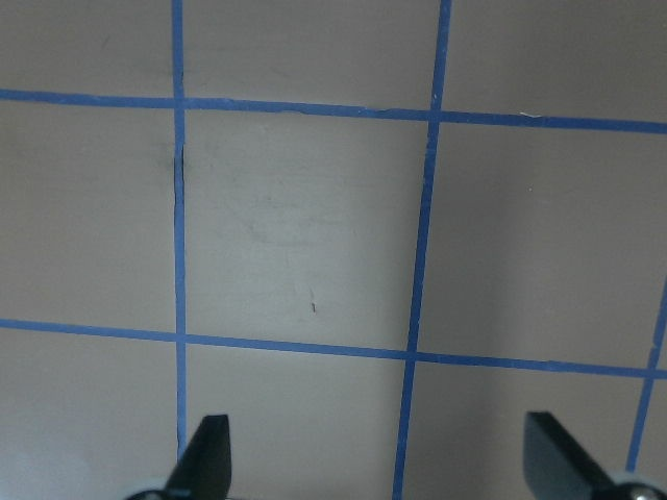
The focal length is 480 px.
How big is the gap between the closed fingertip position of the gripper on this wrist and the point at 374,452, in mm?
394

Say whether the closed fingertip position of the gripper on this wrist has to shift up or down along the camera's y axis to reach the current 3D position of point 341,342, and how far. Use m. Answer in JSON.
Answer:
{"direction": "down", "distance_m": 0.037}

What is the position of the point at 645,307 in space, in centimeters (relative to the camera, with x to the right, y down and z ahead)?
(30.0, 5.7, 46.9)

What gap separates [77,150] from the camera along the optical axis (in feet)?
1.543

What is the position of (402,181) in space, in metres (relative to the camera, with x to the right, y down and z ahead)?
(0.061, -0.064, 0.458)

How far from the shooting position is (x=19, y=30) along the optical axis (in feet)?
1.477

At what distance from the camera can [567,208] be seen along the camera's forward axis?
0.454 m

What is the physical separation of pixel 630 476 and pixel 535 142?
36.7 cm

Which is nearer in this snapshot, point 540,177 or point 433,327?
point 540,177

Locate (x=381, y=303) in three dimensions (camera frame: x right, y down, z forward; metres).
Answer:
(0.044, 0.055, 0.484)

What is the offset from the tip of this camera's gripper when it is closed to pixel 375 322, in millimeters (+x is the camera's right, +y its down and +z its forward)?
(26, 16, 328)

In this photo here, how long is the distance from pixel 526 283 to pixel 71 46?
19.26 inches

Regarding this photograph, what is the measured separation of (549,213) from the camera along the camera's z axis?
0.456 metres

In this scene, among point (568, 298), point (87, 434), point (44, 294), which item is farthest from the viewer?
point (87, 434)

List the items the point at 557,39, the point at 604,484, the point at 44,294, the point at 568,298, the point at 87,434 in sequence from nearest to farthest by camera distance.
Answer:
1. the point at 604,484
2. the point at 557,39
3. the point at 568,298
4. the point at 44,294
5. the point at 87,434

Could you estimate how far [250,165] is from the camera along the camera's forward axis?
46.3 cm

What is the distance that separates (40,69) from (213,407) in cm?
37.9

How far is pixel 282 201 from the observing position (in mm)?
468

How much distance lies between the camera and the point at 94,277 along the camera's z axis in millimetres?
497

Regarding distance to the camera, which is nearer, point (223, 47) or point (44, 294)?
point (223, 47)

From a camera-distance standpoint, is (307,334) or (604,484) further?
(307,334)

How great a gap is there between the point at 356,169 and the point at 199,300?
209 millimetres

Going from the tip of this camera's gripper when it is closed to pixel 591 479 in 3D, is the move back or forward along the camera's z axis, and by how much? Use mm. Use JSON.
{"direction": "back", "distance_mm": 50}

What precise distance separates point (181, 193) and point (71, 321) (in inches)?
7.37

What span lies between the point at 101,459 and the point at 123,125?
37.0cm

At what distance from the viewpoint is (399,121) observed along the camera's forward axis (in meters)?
0.447

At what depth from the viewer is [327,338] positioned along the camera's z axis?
495 millimetres
